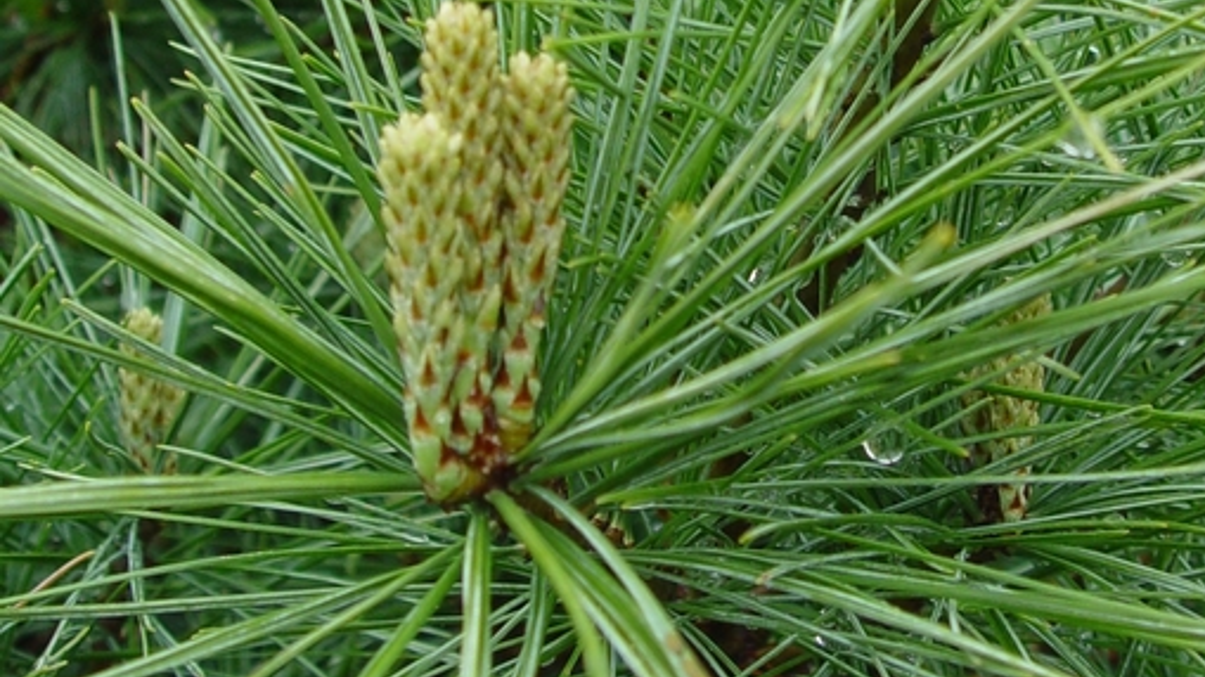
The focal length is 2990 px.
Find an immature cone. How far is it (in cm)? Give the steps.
Pixel: (474, 244)
Edges: (460, 500), (484, 13)
Apparent span = sqrt((484 - 460)**2 + (500 - 13)**2) = 488 px
Physical span ~ 5.4 cm
Depth = focal length * physical span / apparent span = 2990 * 5.4 / 488 = 33.1 cm
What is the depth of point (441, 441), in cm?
33.3
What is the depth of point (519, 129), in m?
0.329
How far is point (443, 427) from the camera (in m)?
0.332
